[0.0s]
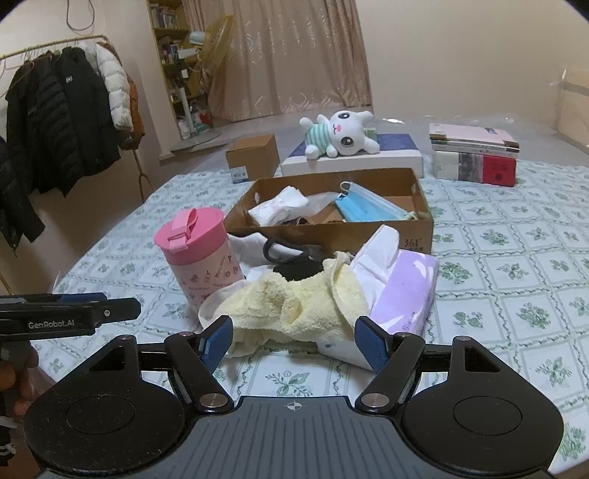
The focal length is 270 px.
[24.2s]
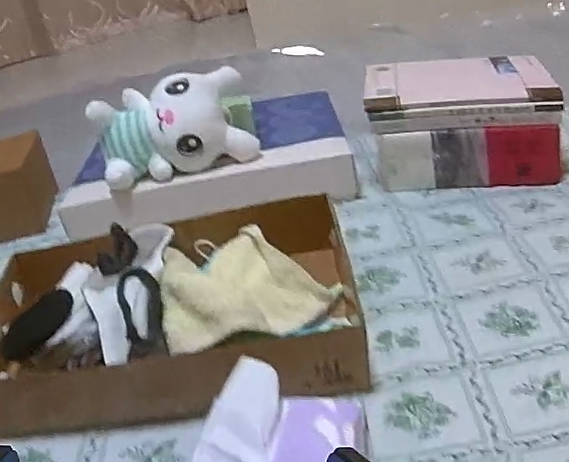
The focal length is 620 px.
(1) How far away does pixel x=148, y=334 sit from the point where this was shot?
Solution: It's 18.8 inches away.
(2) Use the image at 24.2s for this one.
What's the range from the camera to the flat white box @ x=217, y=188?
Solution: I'd say 28.7 inches.
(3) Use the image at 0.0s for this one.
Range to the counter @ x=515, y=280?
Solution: The counter @ x=515, y=280 sits about 11.7 inches away.
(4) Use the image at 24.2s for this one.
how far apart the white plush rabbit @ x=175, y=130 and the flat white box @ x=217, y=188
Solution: About 3.3 inches, straight-line.
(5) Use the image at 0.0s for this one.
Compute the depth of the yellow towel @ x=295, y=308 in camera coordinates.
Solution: It's about 10.6 inches away.
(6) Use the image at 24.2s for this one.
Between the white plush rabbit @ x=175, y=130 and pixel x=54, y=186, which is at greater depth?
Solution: Probably pixel x=54, y=186.
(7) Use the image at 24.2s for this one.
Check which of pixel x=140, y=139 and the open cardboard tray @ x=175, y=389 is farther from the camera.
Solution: Pixel x=140, y=139 lies farther out.
